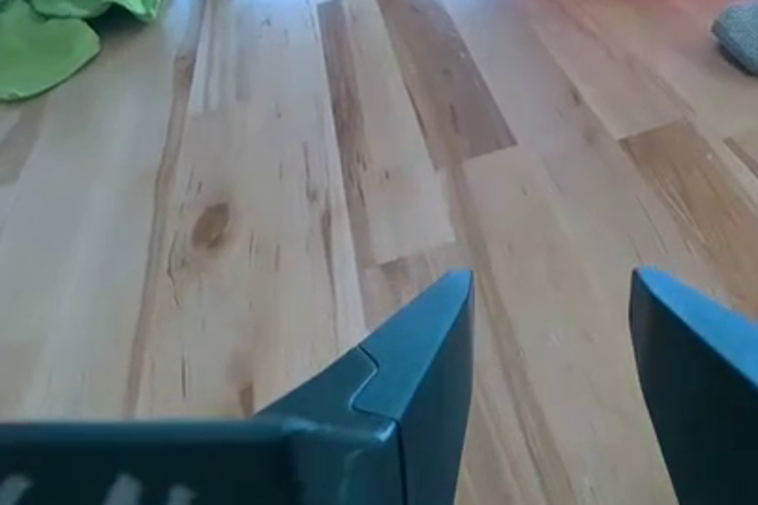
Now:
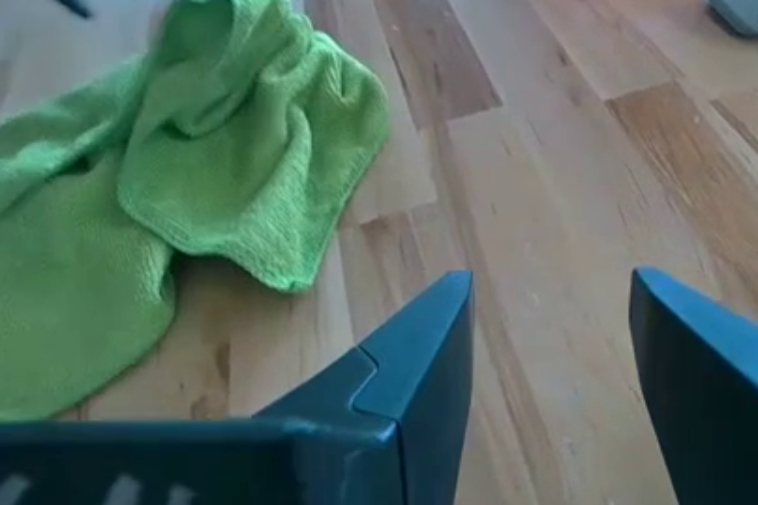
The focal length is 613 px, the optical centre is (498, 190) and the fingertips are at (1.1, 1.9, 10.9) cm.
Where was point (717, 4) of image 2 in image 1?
[728, 43]
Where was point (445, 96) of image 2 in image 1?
[462, 136]
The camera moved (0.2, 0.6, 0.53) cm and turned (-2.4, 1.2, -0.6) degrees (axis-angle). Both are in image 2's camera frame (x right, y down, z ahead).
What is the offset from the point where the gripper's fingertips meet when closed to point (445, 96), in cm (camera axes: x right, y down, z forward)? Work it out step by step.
Match in image 1: (462, 136)
Lens distortion: small
With the camera's turn undone = (462, 136) rotated by (2.4, -1.2, 0.6) degrees = (450, 109)
Parallax in y = 109 − 96 = 13 px
Pixels from centre = 109 − 190 = -81 px
Depth = (focal length × move down − pixels from centre × move ahead) ÷ parallax = (613 × 0.6 − (-81) × 0.53) ÷ 13 = (367.8 − (-42.93)) ÷ 13 = 410.73 ÷ 13 = 31.6 cm
Right of the camera = (x − centre x) × depth ÷ focal length = (445 − 498) × 31.6 ÷ 613 = -2.7 cm
Down from the camera = (y − centre y) × depth ÷ focal length = (96 − 190) × 31.6 ÷ 613 = -4.8 cm
From the fingertips = (right, down, depth) − fingertips = (-2.7, -4.8, 31.6) − (1.1, 1.9, 10.9) = (-3.8, -6.7, 20.7) cm
Between the fingers? no
